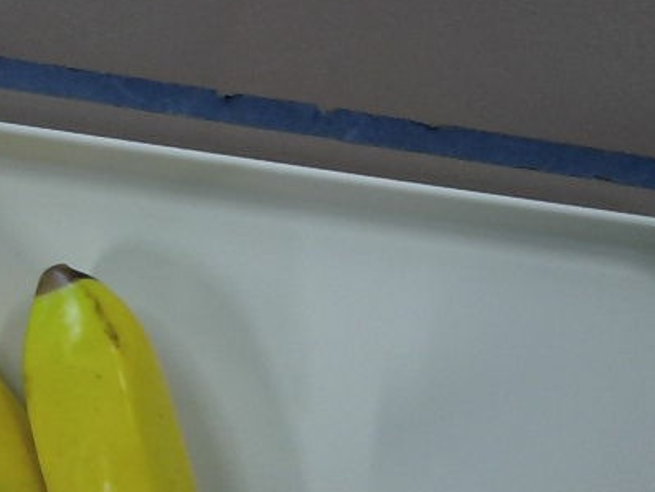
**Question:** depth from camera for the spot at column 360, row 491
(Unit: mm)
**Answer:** The camera is 222 mm from the spot at column 360, row 491.

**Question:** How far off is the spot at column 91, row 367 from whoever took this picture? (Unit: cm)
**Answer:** Approximately 18.6 cm.

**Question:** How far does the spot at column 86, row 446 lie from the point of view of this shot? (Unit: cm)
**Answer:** The spot at column 86, row 446 sits about 18.2 cm away.

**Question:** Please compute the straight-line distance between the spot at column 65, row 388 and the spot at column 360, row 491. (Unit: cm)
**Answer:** Around 9.0 cm.

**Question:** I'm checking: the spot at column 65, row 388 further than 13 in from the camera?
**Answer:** no

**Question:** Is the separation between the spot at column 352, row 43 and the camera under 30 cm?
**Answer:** yes

